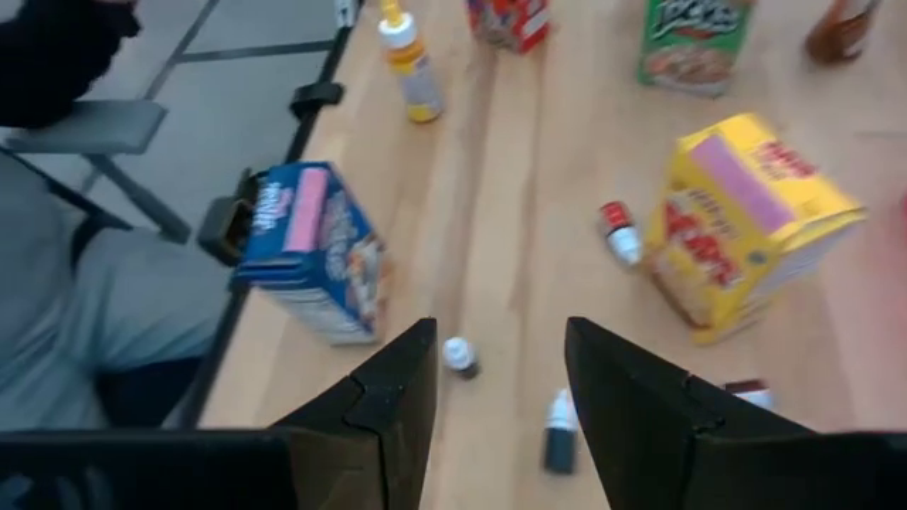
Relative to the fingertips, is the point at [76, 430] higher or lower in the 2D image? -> Lower.
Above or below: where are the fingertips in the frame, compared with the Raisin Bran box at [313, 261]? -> Below.
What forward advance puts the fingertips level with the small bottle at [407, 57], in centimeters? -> 32.2 cm.
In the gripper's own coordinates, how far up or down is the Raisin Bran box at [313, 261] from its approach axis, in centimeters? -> Down 3.0 cm.
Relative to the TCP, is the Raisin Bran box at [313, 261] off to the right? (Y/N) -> N.
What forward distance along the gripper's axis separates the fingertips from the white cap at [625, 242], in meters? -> 0.209 m.
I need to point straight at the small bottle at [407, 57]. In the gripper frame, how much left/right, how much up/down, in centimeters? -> Left 5.2 cm, up 7.9 cm.
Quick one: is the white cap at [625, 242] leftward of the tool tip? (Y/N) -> N.
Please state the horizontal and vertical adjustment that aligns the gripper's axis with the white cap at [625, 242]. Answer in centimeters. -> Right 10.8 cm, down 4.6 cm.
